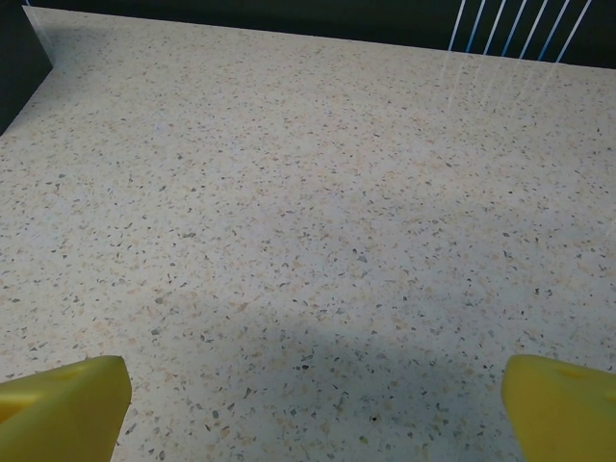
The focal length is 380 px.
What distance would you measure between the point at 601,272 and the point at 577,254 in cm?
1.5

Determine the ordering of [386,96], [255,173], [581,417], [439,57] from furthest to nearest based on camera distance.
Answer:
[439,57], [386,96], [255,173], [581,417]

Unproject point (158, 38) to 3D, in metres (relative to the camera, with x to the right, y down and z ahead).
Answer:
(-0.157, -0.205, 0.389)

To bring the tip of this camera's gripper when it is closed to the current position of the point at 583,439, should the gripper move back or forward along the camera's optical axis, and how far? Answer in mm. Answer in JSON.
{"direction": "back", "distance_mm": 26}

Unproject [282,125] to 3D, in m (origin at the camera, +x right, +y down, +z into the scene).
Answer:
(-0.021, -0.085, 0.293)

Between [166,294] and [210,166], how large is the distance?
0.101 metres

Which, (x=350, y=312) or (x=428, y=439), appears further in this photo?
(x=350, y=312)

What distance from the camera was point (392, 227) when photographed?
22.9cm

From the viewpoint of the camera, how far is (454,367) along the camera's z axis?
17.5cm

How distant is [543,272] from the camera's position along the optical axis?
8.24 inches

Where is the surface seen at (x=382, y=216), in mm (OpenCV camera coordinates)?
(45, -12, 234)

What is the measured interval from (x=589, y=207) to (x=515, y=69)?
0.183 m

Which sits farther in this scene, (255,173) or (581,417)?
(255,173)

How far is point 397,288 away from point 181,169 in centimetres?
16.4

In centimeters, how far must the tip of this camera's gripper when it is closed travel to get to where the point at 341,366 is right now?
8.6

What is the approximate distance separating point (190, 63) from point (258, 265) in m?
0.247

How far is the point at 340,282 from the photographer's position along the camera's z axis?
203 millimetres

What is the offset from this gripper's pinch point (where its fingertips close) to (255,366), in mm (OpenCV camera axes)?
(-26, 26, 81)

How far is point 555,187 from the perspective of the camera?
25.5 cm

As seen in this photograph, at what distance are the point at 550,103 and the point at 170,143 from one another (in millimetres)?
317

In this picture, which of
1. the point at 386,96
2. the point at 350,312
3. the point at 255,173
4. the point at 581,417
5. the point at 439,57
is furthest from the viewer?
the point at 439,57

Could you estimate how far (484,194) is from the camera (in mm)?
249

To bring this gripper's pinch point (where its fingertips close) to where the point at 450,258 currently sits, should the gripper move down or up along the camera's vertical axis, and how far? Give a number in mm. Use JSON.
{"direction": "up", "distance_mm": 21}

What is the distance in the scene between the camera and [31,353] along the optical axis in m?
0.175

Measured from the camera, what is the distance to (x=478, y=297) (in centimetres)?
19.9

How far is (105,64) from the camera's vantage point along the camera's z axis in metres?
0.350

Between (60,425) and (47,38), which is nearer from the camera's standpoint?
(60,425)
